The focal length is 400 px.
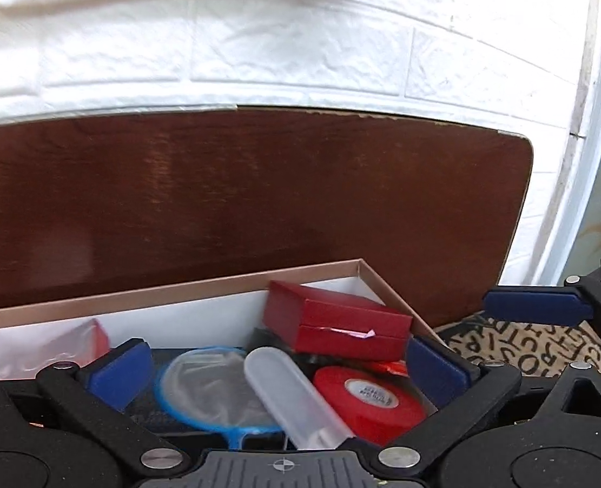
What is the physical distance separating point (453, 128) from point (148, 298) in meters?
0.290

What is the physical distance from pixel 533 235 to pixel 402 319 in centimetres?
47.3

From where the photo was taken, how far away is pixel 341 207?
12.52 inches

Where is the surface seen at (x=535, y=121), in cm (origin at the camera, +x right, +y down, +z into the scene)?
(32.5, -16.7, 47.2)

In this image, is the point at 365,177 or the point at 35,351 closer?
the point at 35,351

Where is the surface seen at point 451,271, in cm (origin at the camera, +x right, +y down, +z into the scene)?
(16.7, 3.0, 42.4)

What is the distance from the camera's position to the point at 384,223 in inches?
13.64

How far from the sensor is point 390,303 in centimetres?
29.1

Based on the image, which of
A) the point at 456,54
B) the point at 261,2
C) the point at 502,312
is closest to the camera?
the point at 502,312

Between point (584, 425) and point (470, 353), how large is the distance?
0.386 meters

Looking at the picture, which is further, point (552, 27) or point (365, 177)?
point (552, 27)

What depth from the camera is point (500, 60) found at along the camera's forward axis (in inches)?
15.33

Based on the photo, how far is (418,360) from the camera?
13.2 centimetres

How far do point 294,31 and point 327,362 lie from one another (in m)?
0.235

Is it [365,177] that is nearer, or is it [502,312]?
[502,312]

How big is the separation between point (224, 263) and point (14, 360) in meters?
0.169

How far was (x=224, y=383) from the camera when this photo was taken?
0.726 feet

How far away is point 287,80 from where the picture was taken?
28.7cm

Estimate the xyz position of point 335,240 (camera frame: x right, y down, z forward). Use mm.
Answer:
(29, -3, 330)

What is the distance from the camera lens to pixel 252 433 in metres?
0.190

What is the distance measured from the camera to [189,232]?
0.881ft

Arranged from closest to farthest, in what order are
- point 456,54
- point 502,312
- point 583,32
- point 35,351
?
1. point 502,312
2. point 35,351
3. point 456,54
4. point 583,32

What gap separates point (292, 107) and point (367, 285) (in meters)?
0.147
